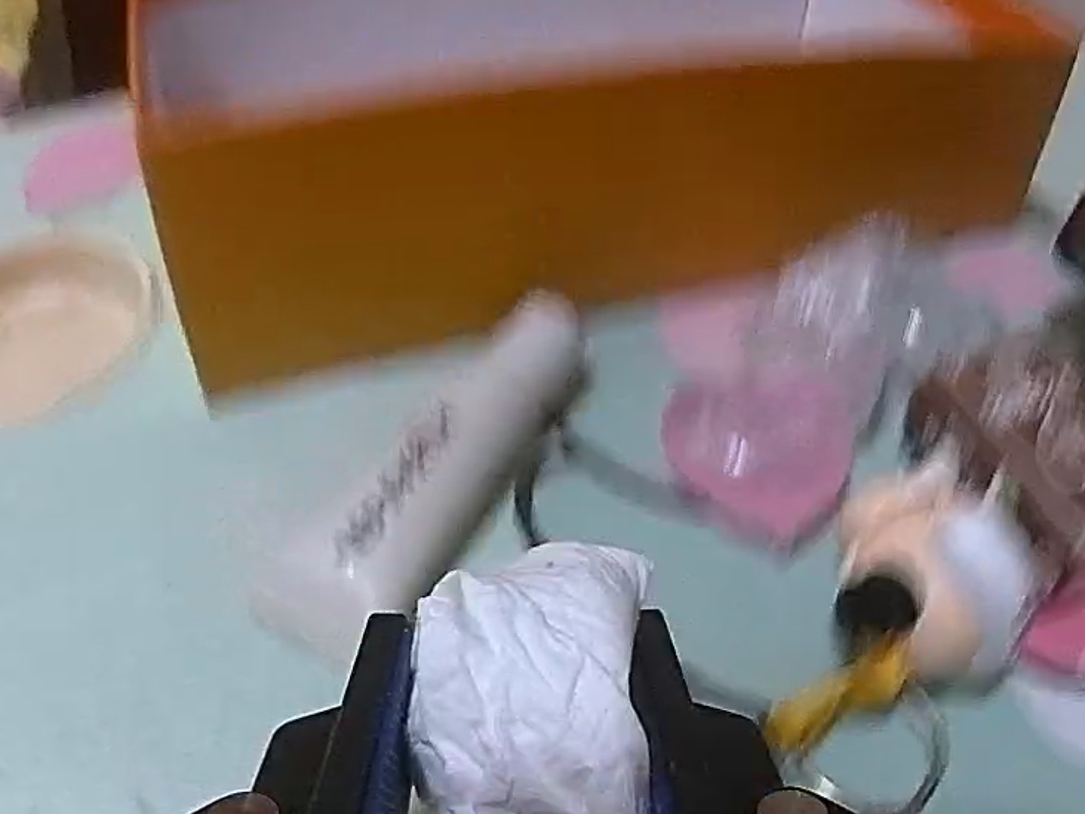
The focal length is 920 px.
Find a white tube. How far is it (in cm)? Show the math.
Position in the image: (429, 481)
Edges: (395, 440), (480, 529)
Size in pixels = √((480 - 395)² + (529 - 440)²) = 123 px
Actual size ≈ 2.3 cm
Depth = focal length × actual size / size in pixels = 920 × 2.3 / 123 = 17.2 cm
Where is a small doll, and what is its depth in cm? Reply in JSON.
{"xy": [933, 570], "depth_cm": 13.1}
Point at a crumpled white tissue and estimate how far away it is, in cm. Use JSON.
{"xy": [532, 777], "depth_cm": 8.7}
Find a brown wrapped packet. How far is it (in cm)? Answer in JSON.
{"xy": [1066, 451], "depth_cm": 16.0}
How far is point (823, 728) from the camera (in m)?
0.140
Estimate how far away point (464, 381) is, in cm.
17.4
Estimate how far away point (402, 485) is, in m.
0.158
